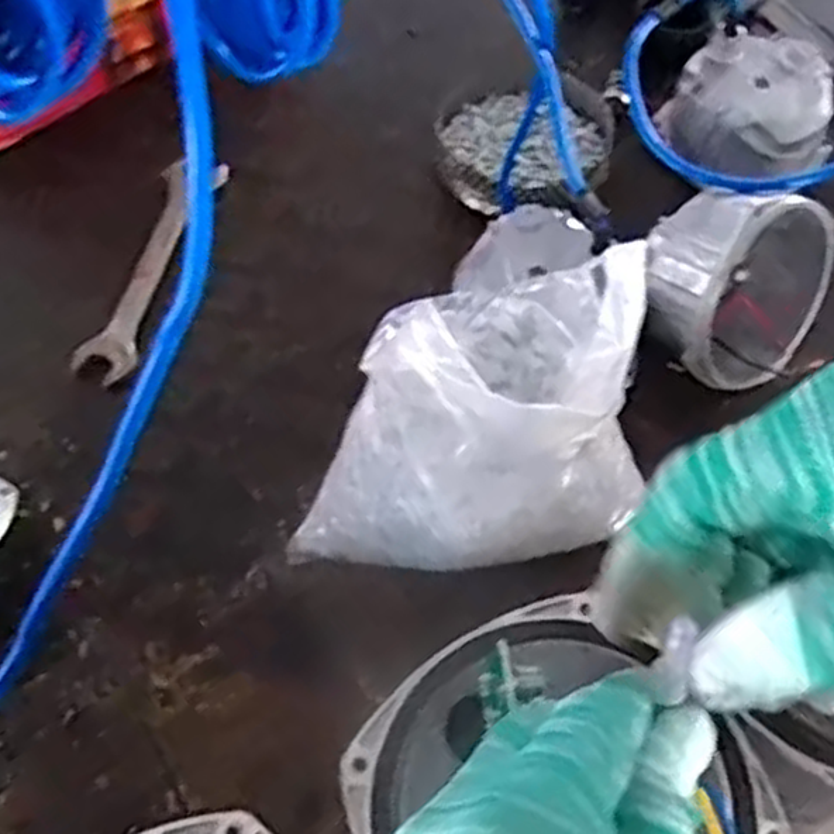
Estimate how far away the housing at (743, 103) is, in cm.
79.2
